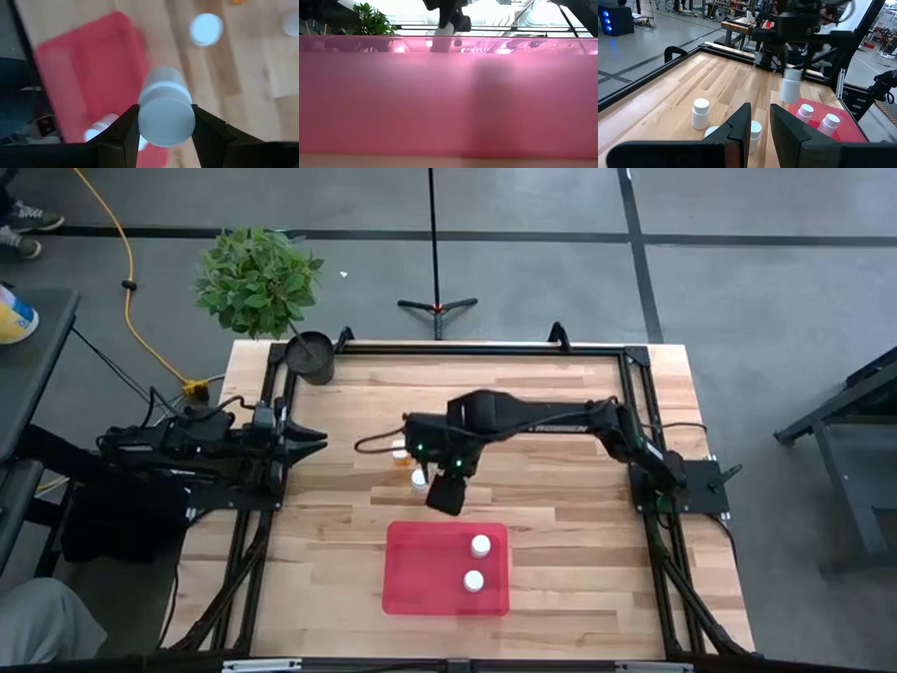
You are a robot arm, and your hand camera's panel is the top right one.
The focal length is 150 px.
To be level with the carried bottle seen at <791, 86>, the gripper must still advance 19.9 cm.
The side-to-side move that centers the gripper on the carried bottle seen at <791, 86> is 7.9 cm right.
